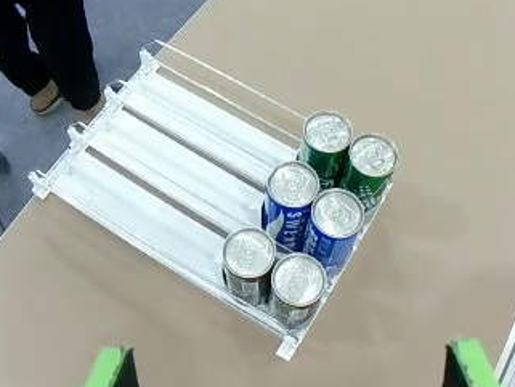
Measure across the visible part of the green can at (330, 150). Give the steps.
Real size ≈ 4.8 cm
Edge pixels: (302, 144), (347, 155)
Apparent size = sqrt((347 - 302)^2 + (155 - 144)^2) = 46 px
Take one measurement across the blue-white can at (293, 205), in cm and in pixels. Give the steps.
Real size ≈ 4.5 cm
Edge pixels: (264, 198), (309, 210)
Apparent size = sqrt((309 - 264)^2 + (210 - 198)^2) = 47 px
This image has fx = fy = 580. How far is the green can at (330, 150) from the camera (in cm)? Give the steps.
Distance from the camera = focal length * real size / apparent size = 580 * 4.8 / 46 = 60.5 cm
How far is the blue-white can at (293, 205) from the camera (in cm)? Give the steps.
Distance from the camera = focal length * real size / apparent size = 580 * 4.5 / 47 = 55.5 cm
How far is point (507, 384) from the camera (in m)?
0.750
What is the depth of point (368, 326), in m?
0.646
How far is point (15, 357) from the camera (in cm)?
59.1
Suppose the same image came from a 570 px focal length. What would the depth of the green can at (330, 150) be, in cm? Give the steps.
Distance from the camera = focal length * real size / apparent size = 570 * 4.8 / 46 = 59.5 cm
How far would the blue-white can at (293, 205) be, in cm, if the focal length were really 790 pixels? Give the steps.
Distance from the camera = focal length * real size / apparent size = 790 * 4.5 / 47 = 75.6 cm
